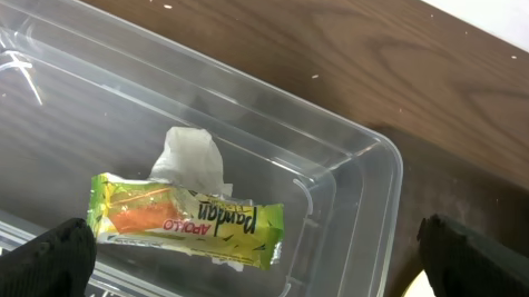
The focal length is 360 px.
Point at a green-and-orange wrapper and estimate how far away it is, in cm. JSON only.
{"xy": [146, 213], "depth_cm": 24.2}
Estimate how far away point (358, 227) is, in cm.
23.8
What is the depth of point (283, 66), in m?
0.360
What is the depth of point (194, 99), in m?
0.283
